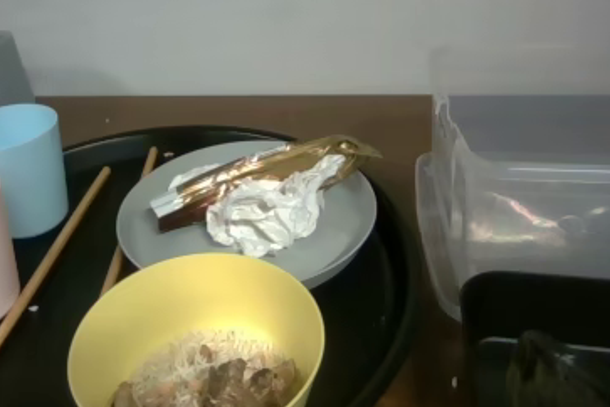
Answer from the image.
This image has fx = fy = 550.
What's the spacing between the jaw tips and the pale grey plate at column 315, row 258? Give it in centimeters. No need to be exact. around 28 centimeters
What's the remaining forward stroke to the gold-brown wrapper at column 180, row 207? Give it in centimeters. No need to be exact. around 27 centimeters
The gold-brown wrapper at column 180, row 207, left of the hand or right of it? left
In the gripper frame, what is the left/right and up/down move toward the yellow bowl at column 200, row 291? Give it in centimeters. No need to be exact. 3 centimeters to the left and 13 centimeters down
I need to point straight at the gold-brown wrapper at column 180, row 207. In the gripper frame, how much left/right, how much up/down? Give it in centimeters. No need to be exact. 5 centimeters to the left and 13 centimeters down
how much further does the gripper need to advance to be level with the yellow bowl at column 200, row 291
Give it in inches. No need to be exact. around 7 inches
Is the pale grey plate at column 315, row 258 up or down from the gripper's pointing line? down
